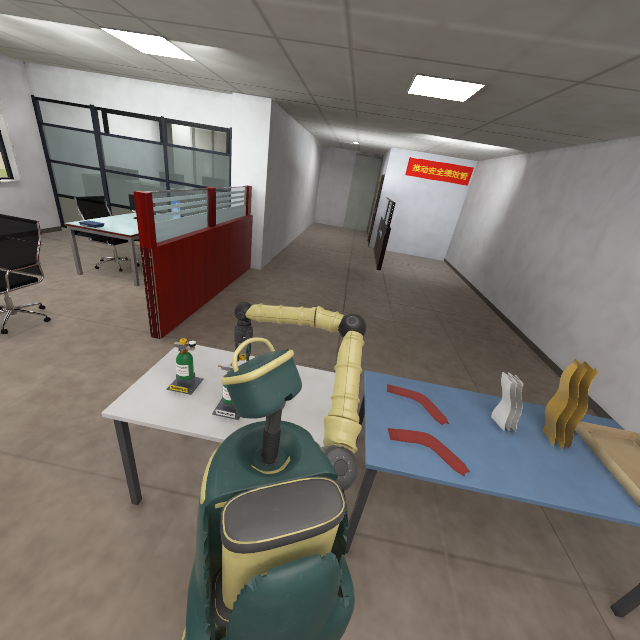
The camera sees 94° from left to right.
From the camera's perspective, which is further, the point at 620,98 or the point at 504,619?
the point at 620,98

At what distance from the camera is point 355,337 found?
113.5 centimetres

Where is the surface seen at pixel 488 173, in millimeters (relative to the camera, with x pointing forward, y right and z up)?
(7245, 4125, 3587)

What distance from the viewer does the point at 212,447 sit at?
2.15m

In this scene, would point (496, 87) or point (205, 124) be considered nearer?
point (496, 87)

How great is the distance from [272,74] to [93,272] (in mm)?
3799

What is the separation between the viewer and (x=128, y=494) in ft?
5.85

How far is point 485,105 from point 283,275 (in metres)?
3.87

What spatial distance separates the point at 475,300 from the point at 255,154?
16.717 ft

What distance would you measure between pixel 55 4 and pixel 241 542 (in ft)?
13.61

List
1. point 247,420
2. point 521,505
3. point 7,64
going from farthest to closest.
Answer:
point 7,64 > point 521,505 > point 247,420

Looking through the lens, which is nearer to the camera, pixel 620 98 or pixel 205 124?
pixel 620 98

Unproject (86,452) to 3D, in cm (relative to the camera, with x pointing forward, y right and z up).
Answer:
(197.8, -156.1, -88.6)

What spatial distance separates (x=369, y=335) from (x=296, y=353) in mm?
1176

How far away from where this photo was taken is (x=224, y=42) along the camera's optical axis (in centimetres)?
267.9

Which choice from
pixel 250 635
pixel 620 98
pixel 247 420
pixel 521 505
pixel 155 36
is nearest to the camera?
pixel 250 635

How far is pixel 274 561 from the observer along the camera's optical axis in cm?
61.2

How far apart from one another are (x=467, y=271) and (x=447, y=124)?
385.1 centimetres

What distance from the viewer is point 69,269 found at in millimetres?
4535

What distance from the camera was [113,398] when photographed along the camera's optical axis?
95.34 inches

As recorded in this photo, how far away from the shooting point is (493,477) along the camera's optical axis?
52.91 inches

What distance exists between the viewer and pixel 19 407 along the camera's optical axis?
2212 mm

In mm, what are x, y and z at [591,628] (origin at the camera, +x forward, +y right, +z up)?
(1539, 1412, -1604)
